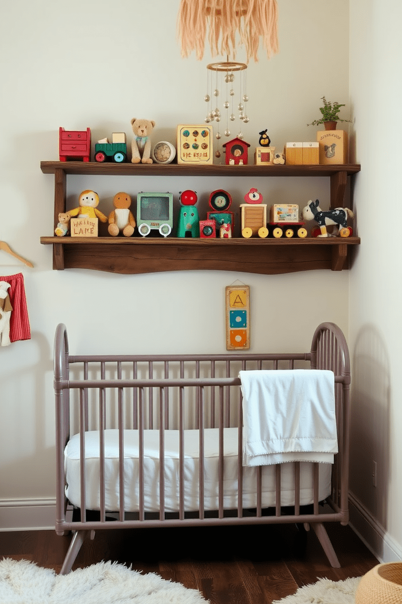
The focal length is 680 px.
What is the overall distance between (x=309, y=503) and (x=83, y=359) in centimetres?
113

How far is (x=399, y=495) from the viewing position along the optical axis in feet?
8.28

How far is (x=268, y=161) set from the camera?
3003 mm

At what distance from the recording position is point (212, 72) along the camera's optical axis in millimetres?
3083

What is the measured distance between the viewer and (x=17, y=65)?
3.04 meters

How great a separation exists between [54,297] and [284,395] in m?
1.19

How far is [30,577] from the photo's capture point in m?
2.46

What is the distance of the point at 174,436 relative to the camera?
2909 mm

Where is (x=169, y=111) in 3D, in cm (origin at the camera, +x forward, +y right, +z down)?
(310, -14, -85)

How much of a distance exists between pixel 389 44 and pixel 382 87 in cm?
16

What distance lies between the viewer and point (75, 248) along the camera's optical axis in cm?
307

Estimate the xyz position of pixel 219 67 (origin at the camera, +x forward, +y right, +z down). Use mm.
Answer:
(2288, 60, -774)

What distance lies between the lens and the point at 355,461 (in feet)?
10.1

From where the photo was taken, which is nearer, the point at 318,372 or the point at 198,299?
the point at 318,372

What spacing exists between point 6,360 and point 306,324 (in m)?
1.38

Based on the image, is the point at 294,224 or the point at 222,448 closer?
the point at 222,448

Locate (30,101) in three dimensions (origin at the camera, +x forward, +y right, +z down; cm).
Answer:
(304, -75, -88)

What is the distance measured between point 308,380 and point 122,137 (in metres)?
1.32

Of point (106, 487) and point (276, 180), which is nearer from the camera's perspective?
point (106, 487)

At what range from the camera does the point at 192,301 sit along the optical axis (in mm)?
3153

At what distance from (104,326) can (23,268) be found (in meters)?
0.44
